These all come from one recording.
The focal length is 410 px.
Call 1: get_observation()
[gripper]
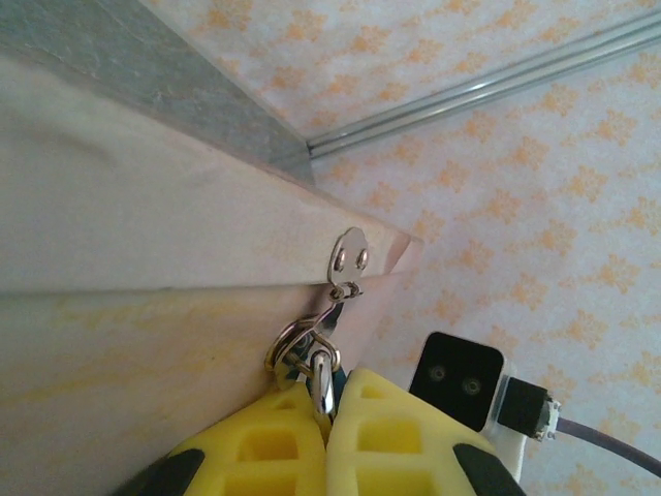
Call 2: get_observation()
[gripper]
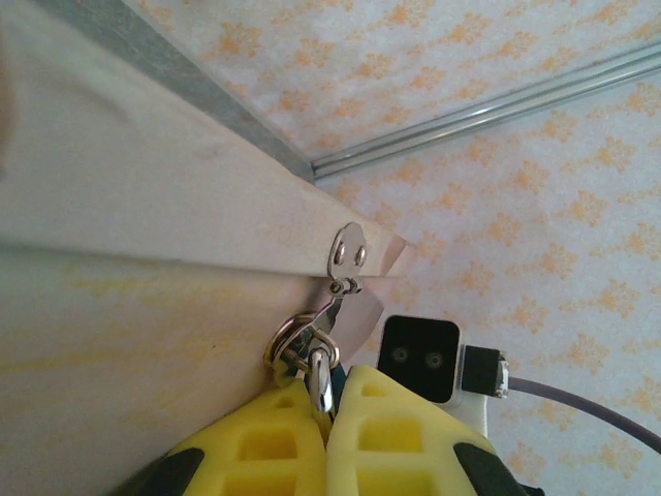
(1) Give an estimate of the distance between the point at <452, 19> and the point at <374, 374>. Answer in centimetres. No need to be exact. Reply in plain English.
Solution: The direct distance between the point at <452, 19> and the point at <374, 374> works out to 53 centimetres.
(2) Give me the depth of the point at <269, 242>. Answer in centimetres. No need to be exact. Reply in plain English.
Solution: The photo places the point at <269, 242> at a depth of 7 centimetres.
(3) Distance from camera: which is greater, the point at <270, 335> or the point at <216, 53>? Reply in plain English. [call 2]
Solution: Comparing how far the point at <270, 335> and the point at <216, 53> are from the camera, the farther is the point at <216, 53>.
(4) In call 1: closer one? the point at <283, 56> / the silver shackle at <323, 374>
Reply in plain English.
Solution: Between the point at <283, 56> and the silver shackle at <323, 374>, the one that comes first in depth is the silver shackle at <323, 374>.
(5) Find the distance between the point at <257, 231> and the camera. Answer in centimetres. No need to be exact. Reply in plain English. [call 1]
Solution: The distance from the camera to the point at <257, 231> is 7 centimetres.
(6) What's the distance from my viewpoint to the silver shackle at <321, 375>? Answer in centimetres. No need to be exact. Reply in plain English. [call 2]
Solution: The depth of the silver shackle at <321, 375> is 8 centimetres.
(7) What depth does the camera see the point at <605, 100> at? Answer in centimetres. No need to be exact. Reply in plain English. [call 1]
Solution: The point at <605, 100> appears at a camera distance of 62 centimetres.
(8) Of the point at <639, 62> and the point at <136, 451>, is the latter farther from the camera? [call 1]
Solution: nope
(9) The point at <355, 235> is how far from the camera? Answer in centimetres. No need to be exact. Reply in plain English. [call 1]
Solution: From where the picture was taken, the point at <355, 235> is about 9 centimetres away.
